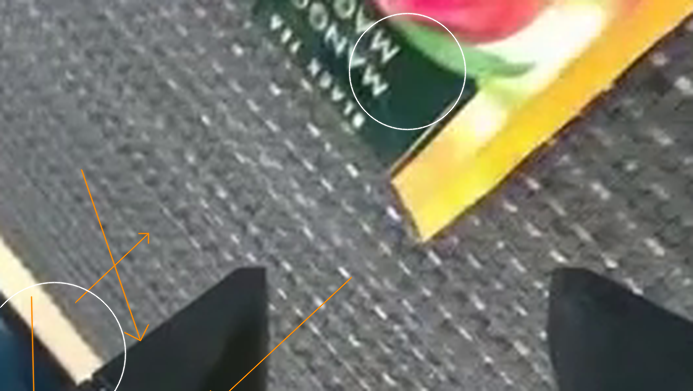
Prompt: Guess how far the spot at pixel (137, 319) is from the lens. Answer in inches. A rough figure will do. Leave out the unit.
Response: 10

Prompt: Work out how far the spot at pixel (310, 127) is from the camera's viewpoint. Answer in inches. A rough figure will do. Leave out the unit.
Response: 6

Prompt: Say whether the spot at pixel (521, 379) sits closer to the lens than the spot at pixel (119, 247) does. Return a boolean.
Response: True

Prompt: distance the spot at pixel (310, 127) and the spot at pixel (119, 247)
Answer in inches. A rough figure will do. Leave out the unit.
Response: 4

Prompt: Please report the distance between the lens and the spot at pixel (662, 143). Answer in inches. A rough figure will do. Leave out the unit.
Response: 4

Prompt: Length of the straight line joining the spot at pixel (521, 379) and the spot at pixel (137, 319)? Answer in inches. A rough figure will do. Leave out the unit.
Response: 5

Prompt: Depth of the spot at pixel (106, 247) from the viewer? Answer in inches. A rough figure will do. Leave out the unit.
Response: 9

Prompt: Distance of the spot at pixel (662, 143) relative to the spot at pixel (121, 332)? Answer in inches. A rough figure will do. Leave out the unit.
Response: 7

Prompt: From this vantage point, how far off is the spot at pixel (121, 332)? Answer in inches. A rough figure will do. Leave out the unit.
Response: 10

